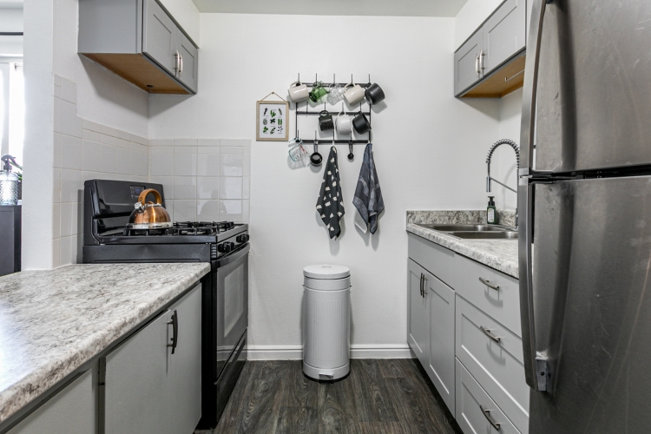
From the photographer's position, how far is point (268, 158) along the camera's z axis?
8.56ft

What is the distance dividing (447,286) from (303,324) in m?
1.12

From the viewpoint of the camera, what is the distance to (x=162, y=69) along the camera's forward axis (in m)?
2.07

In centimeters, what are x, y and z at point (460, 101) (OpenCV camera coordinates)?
(98, -83, 264)

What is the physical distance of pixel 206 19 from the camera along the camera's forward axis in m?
2.60

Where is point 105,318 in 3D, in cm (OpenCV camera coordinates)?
(-55, 25, 91)

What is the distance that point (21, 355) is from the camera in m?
0.69

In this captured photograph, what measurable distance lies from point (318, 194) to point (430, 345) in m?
1.22

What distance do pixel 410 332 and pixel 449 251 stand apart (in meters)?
0.99

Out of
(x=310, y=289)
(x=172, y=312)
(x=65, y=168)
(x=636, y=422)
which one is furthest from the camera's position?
(x=310, y=289)

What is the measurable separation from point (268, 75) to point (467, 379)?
223cm

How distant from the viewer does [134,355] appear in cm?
105

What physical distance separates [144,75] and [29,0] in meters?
0.63

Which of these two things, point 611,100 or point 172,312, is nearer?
point 611,100

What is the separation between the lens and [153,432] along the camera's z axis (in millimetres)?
1184

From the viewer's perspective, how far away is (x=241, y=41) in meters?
2.60

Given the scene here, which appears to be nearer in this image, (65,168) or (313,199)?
(65,168)

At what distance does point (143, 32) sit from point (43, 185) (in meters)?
0.88

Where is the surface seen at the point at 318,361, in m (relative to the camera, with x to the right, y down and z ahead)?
(-0.04, 0.91, 2.29)

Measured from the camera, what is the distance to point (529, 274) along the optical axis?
83 cm

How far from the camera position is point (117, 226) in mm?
1906

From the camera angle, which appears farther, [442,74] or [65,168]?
[442,74]

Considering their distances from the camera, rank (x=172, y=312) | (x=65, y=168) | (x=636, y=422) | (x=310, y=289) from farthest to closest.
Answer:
(x=310, y=289), (x=65, y=168), (x=172, y=312), (x=636, y=422)
